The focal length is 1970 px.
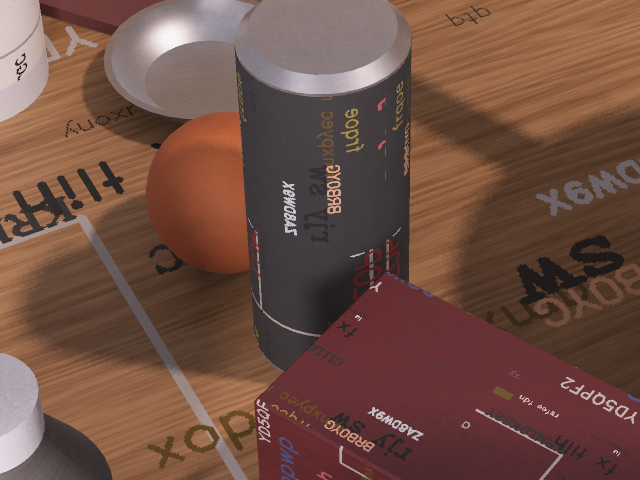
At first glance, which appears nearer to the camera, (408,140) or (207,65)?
(408,140)

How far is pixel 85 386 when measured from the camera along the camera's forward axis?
66.5 cm

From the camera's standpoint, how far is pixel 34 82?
0.770 metres

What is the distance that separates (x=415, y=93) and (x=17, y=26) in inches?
6.15

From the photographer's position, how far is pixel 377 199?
23.88 inches

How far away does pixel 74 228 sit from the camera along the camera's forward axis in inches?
28.40

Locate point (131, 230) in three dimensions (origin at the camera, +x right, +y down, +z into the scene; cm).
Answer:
(-6.9, -0.3, 72.0)

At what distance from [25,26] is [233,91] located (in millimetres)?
84

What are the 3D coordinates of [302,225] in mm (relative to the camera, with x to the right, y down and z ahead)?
(-5, -4, 609)

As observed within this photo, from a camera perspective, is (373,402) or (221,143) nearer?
(373,402)

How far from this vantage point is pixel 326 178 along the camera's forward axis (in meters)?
0.593

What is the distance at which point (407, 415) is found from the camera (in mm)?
549

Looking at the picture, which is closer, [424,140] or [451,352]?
[451,352]

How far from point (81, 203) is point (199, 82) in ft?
0.251

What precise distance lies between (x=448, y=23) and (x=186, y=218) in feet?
0.610

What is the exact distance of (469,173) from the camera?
0.738 meters

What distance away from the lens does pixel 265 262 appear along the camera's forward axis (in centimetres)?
63.1

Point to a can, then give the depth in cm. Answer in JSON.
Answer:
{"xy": [322, 160], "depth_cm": 58.8}
